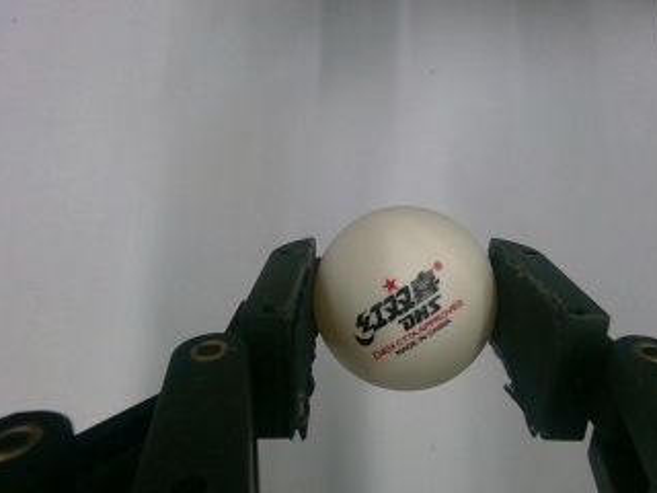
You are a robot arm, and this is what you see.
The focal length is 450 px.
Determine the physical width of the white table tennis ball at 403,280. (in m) Approx. 0.037 m
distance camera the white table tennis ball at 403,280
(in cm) Approx. 8.2 cm
